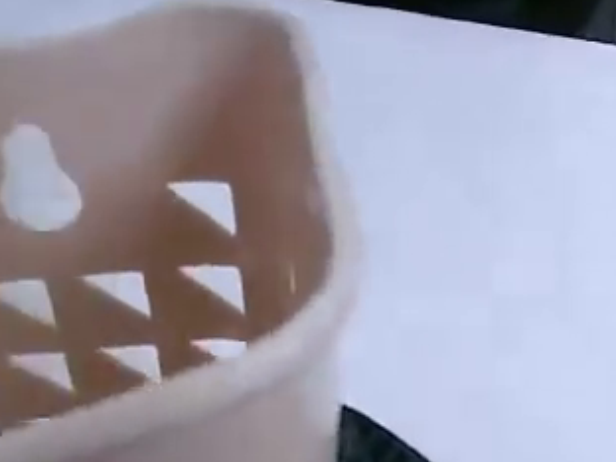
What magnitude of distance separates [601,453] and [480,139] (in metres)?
0.122

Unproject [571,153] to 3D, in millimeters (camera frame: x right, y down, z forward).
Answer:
(98, -29, 334)

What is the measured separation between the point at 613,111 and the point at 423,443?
5.83 inches

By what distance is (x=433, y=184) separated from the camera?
0.330 meters

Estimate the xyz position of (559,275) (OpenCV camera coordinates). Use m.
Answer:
(0.089, 0.016, 0.314)

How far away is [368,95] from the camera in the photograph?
0.345m

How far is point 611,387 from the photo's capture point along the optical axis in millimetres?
298

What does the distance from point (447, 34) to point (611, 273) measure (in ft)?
0.374

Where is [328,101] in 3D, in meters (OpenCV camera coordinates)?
(0.008, -0.049, 0.345)

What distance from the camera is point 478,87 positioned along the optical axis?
34.6 cm

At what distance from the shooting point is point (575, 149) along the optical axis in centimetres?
33.5

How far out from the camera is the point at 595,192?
327 millimetres

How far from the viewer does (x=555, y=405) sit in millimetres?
295

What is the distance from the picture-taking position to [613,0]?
1.272 metres

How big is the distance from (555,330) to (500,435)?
0.042 meters

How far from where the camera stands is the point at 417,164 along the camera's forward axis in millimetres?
333
